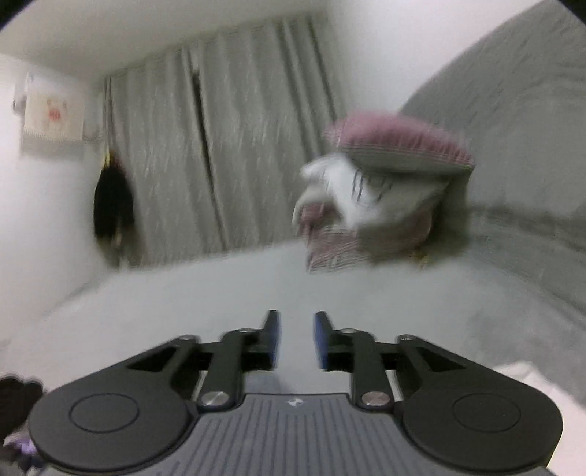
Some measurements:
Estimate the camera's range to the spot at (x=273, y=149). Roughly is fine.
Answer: 2.4 metres
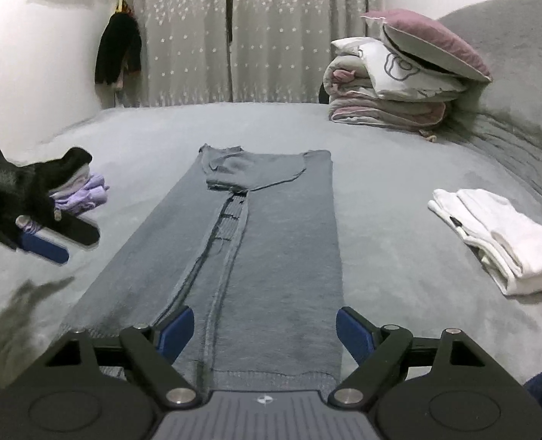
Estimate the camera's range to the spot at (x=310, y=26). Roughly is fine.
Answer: 2.1 metres
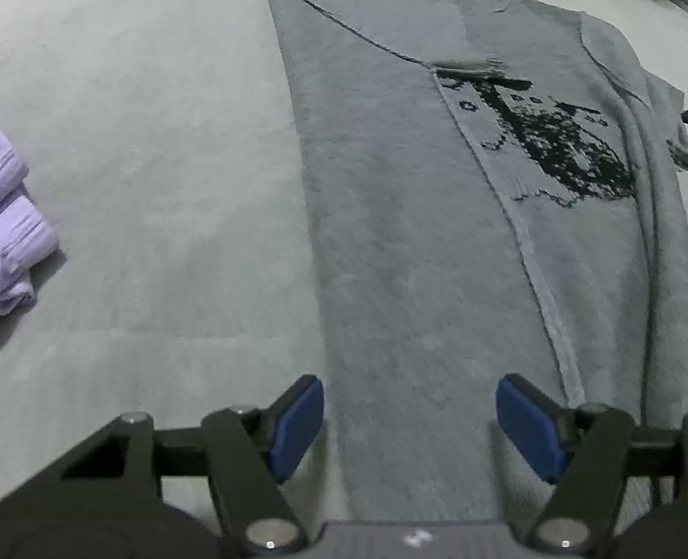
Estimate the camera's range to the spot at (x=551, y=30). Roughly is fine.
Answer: 0.4 metres
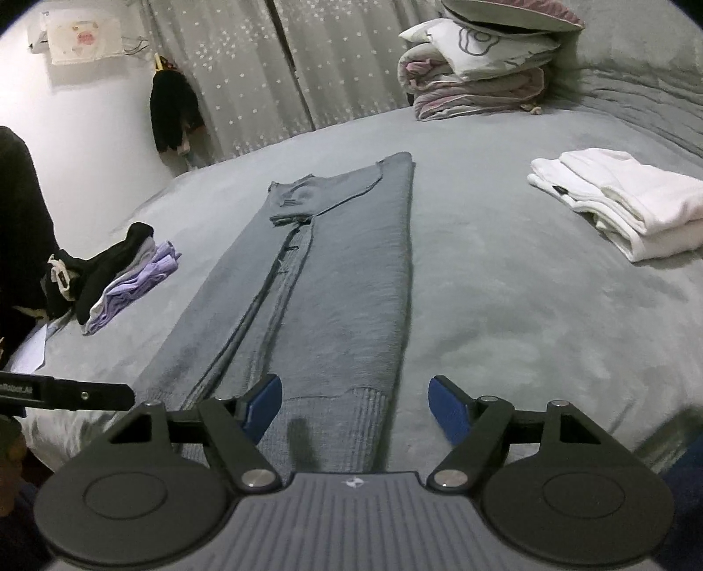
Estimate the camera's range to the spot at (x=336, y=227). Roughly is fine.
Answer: 0.4 metres
